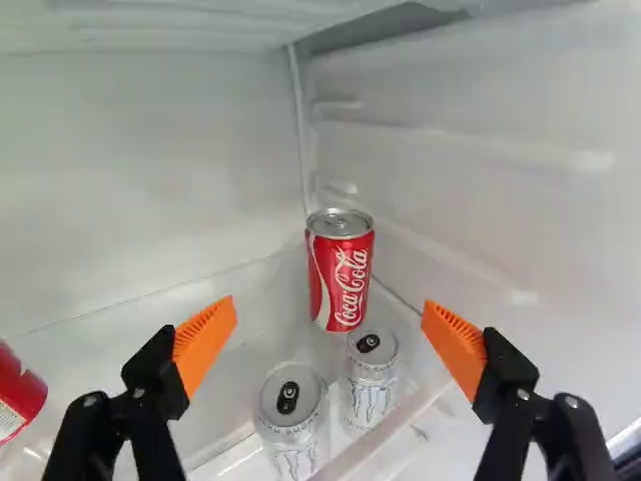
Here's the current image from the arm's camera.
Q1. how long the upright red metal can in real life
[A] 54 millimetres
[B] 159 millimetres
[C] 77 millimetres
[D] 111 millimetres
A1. [D]

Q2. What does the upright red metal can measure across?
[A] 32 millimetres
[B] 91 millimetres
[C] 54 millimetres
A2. [C]

